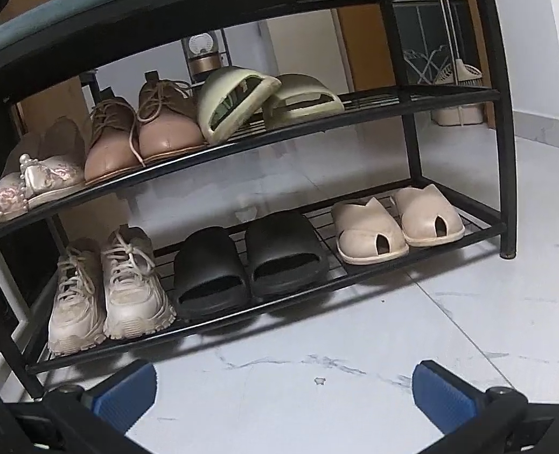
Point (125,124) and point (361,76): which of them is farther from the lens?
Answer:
point (361,76)
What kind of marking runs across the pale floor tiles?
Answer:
grey marble-like veining
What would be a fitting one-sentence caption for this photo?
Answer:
Pairs of shoes and slippers sit on a black metal rack in front of a robot gripper.
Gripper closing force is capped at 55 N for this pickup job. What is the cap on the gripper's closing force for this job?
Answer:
55 N
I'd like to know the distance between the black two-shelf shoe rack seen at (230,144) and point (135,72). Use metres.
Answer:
2.88
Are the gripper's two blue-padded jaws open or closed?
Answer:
open
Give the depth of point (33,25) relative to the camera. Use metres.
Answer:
0.37
